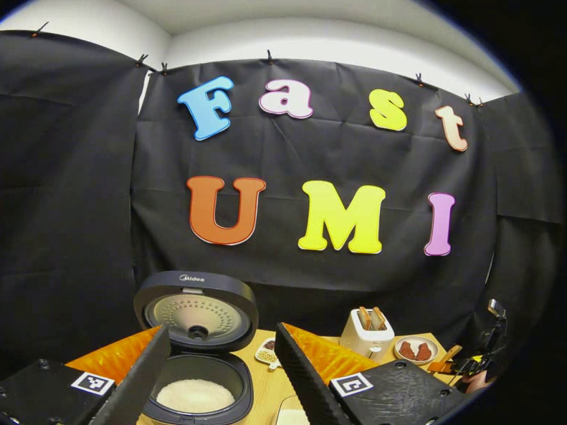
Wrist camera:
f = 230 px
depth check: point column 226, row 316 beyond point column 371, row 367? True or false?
True.
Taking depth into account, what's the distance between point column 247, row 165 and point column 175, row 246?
0.457 metres.
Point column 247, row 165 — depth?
0.851 metres.
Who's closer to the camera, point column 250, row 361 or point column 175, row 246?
Point column 250, row 361.
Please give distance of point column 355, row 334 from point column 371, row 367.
0.549 metres.
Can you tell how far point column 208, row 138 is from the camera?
0.854 metres.
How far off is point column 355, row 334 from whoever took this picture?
0.525 metres.
